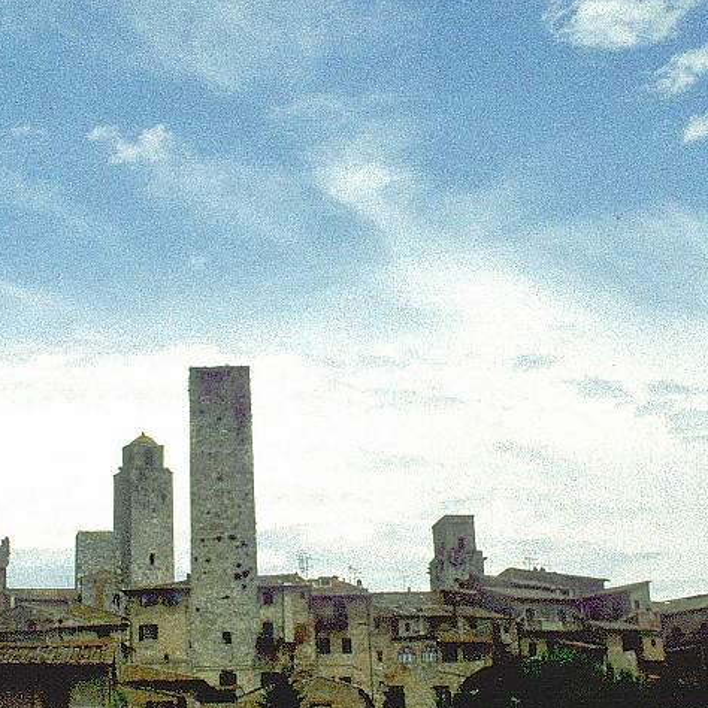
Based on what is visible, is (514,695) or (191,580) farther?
(191,580)

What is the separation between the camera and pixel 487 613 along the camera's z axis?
3136 inches

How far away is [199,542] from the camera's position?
230ft

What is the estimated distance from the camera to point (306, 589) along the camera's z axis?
247ft

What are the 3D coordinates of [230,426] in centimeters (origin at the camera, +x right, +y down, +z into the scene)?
(-741, 434, 7112)

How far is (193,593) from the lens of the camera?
69.5 meters

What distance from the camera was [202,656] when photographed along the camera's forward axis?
68798 millimetres

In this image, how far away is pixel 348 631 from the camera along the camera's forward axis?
7174cm

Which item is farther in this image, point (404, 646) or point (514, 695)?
point (404, 646)

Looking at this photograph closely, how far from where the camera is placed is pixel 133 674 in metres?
53.9

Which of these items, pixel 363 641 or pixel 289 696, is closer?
pixel 289 696

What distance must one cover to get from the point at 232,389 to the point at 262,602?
13926 mm

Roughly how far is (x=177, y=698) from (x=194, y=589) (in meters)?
16.7

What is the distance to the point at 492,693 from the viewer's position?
50.8m

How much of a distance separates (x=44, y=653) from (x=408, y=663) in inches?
1646

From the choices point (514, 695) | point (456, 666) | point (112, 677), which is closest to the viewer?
point (112, 677)

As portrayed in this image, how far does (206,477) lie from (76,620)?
1105 cm

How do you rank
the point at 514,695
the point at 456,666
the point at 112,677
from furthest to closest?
the point at 456,666 → the point at 514,695 → the point at 112,677

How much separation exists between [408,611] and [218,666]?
1383cm

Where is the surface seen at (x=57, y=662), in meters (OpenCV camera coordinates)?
(-6.95, 7.23, 27.66)

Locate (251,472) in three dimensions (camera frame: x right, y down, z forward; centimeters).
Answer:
(-613, 707, 7087)

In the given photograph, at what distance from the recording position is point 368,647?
71.5m

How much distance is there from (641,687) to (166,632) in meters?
27.5
